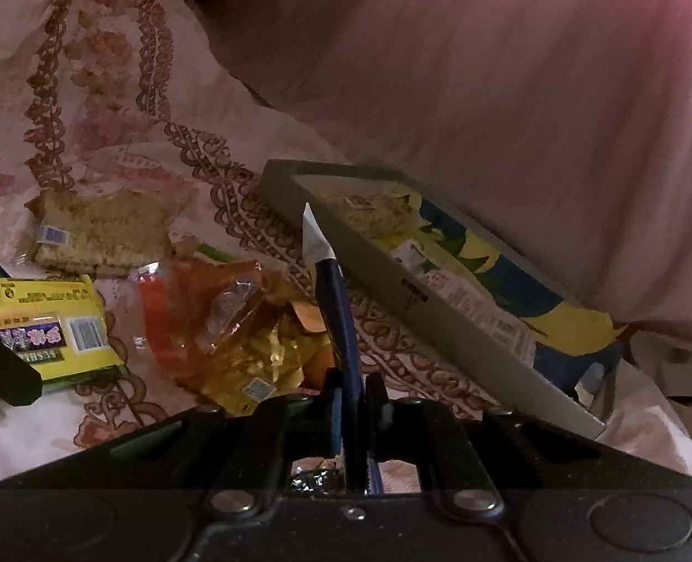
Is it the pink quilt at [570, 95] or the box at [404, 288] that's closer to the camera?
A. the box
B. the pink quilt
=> A. the box
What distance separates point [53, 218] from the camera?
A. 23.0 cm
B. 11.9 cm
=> A. 23.0 cm
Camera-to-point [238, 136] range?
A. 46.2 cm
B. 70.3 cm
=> A. 46.2 cm
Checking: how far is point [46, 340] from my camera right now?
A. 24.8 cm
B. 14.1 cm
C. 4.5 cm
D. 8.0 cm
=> B. 14.1 cm
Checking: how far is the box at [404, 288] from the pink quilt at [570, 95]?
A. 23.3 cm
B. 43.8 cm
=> B. 43.8 cm
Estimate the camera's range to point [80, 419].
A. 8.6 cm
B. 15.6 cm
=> B. 15.6 cm
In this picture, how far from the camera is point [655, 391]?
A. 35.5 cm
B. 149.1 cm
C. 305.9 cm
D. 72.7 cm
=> A. 35.5 cm
